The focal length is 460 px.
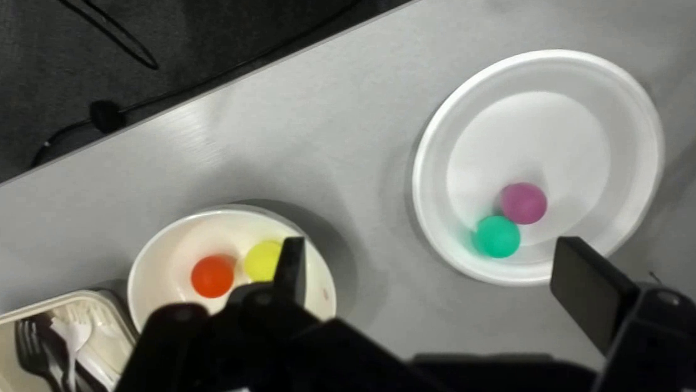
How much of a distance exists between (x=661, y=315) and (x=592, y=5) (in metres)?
0.369

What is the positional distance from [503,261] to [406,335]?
0.441 ft

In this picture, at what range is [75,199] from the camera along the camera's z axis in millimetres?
431

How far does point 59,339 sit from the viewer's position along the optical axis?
46.1 cm

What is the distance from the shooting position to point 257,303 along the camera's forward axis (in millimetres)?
113

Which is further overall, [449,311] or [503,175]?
[449,311]

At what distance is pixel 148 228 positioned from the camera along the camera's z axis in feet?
1.462

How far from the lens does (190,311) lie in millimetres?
108

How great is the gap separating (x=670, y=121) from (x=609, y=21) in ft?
0.380

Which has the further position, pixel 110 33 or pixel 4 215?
pixel 110 33

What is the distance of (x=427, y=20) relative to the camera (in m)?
0.391

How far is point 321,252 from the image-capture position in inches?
18.31

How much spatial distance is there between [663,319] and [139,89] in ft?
4.030

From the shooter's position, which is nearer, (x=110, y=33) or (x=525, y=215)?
(x=525, y=215)

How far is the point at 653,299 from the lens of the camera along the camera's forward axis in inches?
4.56

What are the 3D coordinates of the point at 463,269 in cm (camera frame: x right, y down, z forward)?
(11.2, 7.1, 44.8)

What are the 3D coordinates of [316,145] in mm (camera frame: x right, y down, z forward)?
(-30, -47, 425)

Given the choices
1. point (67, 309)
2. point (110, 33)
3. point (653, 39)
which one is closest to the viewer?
point (653, 39)

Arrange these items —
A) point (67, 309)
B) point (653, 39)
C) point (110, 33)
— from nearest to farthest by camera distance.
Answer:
point (653, 39), point (67, 309), point (110, 33)

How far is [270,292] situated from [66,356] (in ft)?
1.511

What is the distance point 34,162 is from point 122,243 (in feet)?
3.119

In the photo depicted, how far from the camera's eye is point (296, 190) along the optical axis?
0.439m

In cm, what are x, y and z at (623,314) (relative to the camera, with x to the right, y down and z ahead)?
(7.1, 3.1, 12.0)
